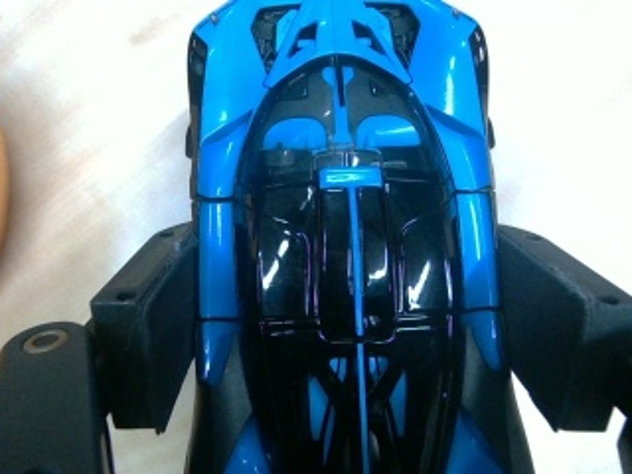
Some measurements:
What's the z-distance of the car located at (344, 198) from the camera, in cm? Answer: Maybe 8.3 cm.
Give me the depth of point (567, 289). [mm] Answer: 70 mm from the camera.
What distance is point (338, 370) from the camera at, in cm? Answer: The depth is 7.9 cm.
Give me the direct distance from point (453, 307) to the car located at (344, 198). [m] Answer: 0.029 m
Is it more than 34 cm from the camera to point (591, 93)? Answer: No
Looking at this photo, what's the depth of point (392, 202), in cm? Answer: Close to 8.4 cm.
